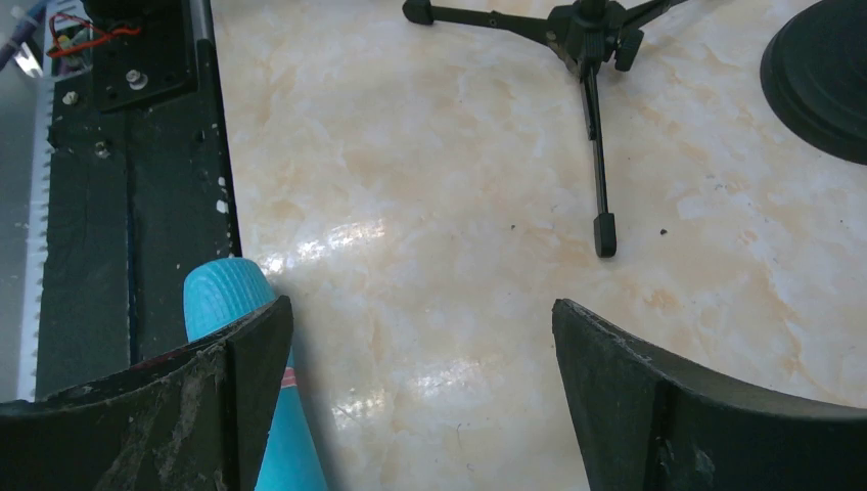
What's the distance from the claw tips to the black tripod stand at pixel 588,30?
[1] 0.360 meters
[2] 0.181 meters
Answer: 2
